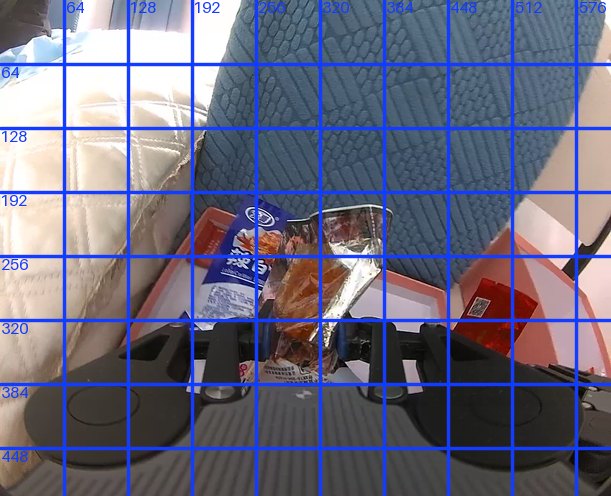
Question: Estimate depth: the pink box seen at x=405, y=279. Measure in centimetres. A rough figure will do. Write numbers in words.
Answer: thirty-two centimetres

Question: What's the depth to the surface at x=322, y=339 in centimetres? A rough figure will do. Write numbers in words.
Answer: twelve centimetres

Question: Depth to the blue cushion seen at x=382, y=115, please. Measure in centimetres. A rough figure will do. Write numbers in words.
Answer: twenty-three centimetres

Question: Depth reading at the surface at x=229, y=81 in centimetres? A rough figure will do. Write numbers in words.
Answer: twenty-three centimetres

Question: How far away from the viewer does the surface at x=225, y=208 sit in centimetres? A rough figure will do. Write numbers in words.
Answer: thirty centimetres

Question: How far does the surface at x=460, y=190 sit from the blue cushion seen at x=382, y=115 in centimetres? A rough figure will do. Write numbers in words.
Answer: eleven centimetres

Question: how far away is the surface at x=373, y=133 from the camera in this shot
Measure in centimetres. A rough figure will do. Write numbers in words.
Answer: twenty-five centimetres

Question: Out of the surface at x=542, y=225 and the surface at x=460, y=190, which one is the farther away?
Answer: the surface at x=542, y=225

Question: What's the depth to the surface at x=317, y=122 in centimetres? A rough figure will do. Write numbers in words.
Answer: twenty-five centimetres

